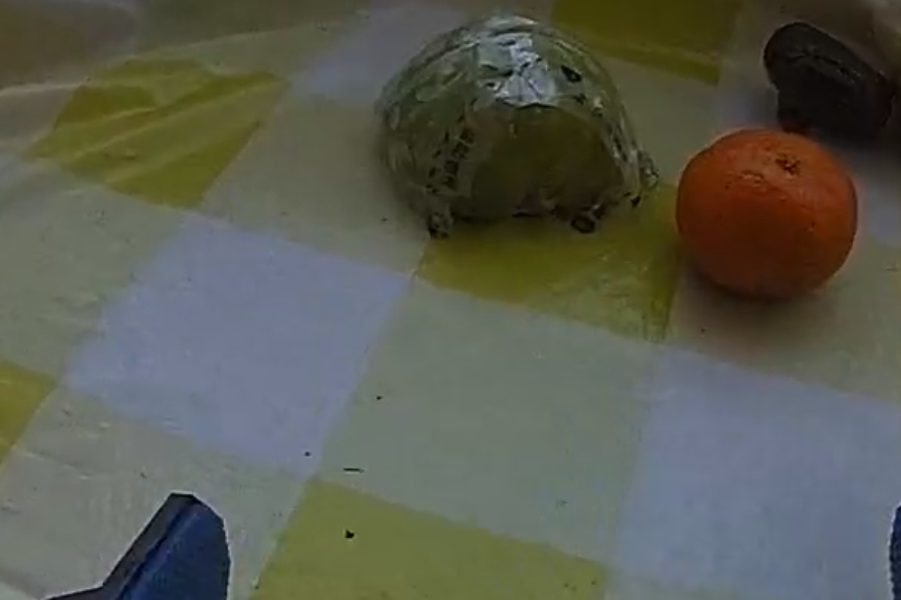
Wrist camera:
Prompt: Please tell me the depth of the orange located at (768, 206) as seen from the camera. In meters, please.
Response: 0.196 metres

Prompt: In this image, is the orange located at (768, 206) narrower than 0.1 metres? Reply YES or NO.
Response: YES

